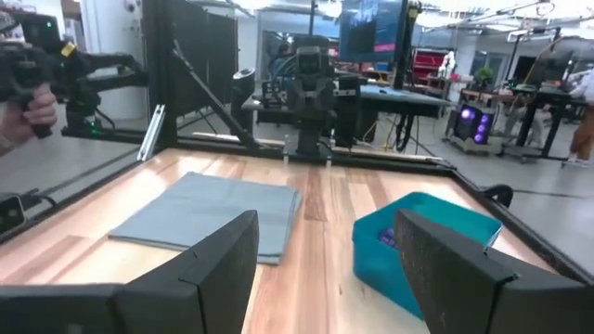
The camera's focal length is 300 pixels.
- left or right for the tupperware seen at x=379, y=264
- Right.
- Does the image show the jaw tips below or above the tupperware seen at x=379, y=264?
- Above.
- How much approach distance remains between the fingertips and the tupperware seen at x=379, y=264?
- Approx. 0.182 meters.
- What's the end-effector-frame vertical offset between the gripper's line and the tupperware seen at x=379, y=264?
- 0.164 meters down.
